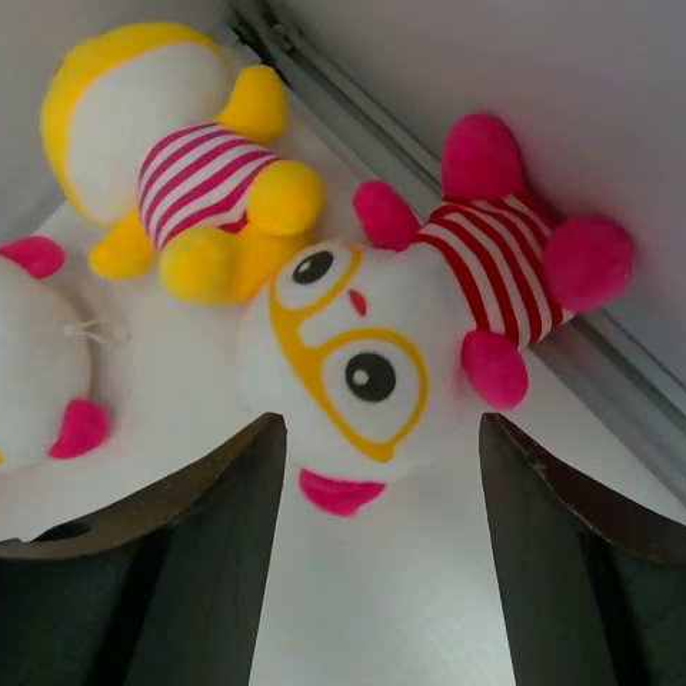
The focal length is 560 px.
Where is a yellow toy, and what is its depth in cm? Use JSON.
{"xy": [166, 159], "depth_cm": 27.9}
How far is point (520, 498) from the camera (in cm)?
10.4
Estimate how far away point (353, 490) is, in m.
0.26
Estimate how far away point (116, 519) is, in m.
0.08
